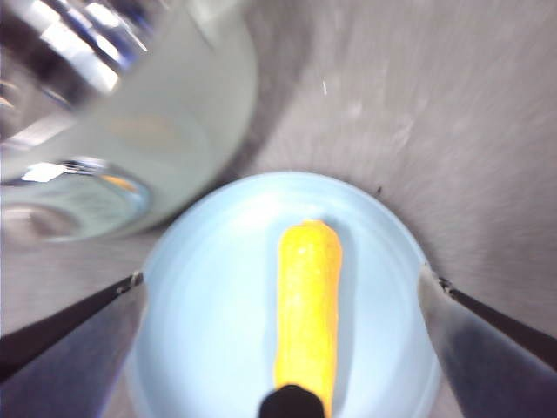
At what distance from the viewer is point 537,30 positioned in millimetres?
304

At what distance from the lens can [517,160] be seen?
0.27 metres

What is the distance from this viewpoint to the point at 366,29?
34.8 centimetres

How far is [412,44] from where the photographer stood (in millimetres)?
329

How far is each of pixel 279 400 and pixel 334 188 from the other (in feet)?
0.45

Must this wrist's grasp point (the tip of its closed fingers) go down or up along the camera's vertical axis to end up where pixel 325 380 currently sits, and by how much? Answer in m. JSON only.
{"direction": "down", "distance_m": 0.072}

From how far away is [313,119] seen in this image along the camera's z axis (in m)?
0.33

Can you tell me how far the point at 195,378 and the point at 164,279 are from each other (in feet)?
0.23

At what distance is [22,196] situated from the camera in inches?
8.76

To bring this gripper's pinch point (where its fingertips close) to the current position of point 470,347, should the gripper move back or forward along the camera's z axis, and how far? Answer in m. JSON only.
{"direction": "back", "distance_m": 0.050}

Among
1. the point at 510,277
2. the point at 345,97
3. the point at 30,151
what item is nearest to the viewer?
the point at 30,151

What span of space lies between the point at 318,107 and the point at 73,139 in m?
0.19

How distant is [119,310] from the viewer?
91mm

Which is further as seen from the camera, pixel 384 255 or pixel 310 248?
pixel 384 255

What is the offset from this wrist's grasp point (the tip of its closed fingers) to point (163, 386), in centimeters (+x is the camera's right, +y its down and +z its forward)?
(-2.9, 1.7, -3.9)

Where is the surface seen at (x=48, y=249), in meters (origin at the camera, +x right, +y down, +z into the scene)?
(-0.205, 0.036, 0.341)

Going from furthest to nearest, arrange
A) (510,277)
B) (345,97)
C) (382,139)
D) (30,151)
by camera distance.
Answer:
(345,97)
(382,139)
(510,277)
(30,151)

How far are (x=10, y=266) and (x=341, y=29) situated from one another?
0.36m

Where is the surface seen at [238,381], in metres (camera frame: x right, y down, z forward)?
(-0.031, 0.113, 0.255)

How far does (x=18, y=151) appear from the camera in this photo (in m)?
0.20

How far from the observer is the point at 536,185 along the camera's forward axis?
0.857 ft

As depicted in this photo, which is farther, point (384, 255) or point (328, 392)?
point (384, 255)

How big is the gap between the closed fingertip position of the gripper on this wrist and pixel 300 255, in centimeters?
10.5

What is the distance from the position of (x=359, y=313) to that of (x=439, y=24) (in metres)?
0.25

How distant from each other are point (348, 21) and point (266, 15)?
0.272ft

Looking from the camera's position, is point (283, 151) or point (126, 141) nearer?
point (126, 141)

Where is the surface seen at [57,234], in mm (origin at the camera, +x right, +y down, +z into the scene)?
(-145, 17, 252)
